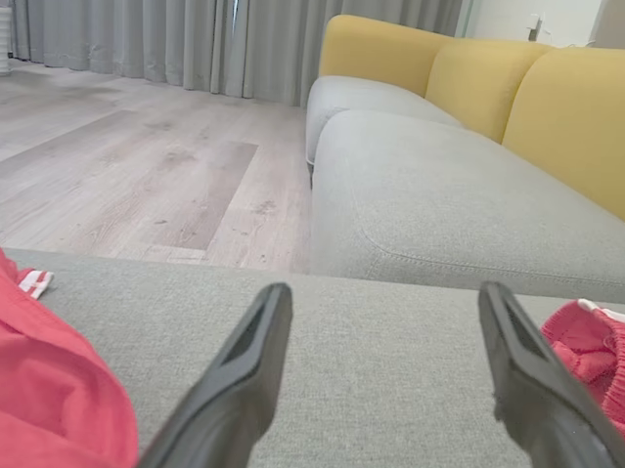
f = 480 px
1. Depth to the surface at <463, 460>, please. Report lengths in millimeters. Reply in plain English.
The surface at <463, 460> is at a depth of 221 millimeters.
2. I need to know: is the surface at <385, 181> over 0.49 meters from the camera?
yes
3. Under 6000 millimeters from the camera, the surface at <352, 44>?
yes
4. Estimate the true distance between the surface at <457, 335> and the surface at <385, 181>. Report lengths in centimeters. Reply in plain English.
From the surface at <457, 335> to the surface at <385, 181> it is 48.9 centimeters.
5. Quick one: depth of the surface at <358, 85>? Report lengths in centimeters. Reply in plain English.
Relative to the camera, the surface at <358, 85> sits at a depth of 220.0 centimeters.
